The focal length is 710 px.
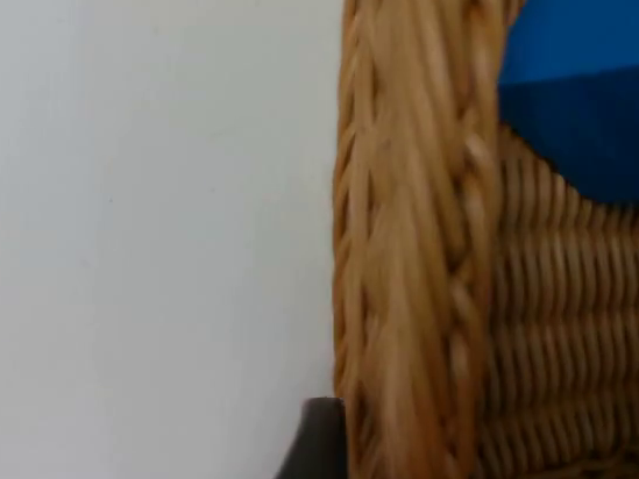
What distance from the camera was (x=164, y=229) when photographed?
6.61 inches

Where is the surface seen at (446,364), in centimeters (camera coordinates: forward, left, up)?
(12.7, -2.2, -2.2)

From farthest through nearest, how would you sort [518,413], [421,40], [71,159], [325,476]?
[518,413]
[71,159]
[421,40]
[325,476]

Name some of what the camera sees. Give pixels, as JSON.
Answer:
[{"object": "blue cube", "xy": [596, 68]}]

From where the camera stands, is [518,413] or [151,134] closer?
[151,134]

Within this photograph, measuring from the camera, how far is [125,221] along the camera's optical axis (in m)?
0.163

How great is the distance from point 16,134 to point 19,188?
0.011 meters

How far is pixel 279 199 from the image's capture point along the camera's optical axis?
0.182 metres

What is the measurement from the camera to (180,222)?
0.170m

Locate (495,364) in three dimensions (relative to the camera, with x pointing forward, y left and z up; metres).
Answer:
(0.193, -0.047, -0.033)

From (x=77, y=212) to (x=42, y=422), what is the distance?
0.048 metres

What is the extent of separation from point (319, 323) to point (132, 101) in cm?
7.5

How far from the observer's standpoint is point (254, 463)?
186mm

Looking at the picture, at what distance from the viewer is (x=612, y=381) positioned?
205mm

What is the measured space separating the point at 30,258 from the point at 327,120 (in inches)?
3.18

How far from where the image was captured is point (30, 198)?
15.2 centimetres

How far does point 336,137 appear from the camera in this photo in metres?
0.181
